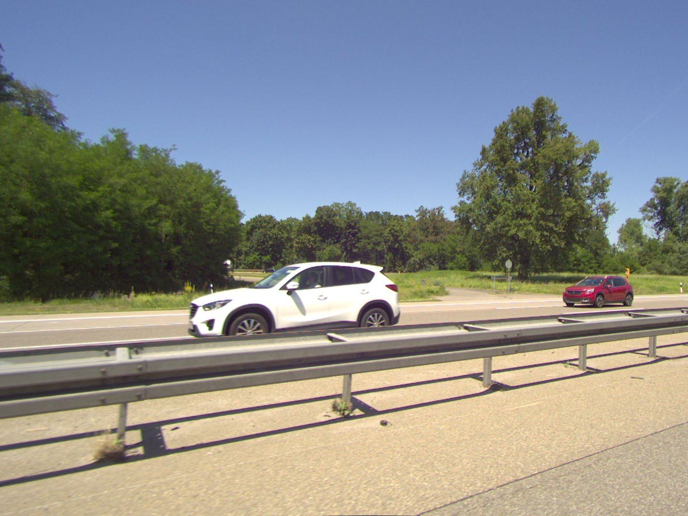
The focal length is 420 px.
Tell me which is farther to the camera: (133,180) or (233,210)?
(233,210)

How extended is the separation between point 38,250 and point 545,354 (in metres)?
35.6

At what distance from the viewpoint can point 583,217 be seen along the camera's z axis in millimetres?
53196

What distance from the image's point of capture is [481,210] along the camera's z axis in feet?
165

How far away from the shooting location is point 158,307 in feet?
63.7

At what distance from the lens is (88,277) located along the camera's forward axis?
36.3 meters

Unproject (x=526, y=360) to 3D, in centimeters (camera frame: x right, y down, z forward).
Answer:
(290, 156, 651)

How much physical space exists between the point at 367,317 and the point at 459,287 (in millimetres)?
2657

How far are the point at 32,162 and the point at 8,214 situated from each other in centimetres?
568

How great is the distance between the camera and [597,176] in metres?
50.0

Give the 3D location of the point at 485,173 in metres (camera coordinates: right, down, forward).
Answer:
(18.24, -10.34, 53.20)

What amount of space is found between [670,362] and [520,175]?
157ft

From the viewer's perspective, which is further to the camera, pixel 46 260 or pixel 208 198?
pixel 208 198

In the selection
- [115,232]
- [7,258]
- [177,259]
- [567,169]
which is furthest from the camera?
[567,169]

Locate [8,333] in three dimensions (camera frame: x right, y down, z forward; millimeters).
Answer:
(-7771, 1704, 10412)

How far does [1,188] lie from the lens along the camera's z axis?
29856 millimetres

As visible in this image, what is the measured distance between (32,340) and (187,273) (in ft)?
132

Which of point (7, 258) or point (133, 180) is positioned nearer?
point (7, 258)

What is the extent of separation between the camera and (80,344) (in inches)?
339

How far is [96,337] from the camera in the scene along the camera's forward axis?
31.5ft

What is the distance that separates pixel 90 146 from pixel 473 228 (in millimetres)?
44531

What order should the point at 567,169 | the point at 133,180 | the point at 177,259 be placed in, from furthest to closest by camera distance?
the point at 567,169, the point at 177,259, the point at 133,180

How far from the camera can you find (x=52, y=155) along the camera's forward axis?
31.9 m
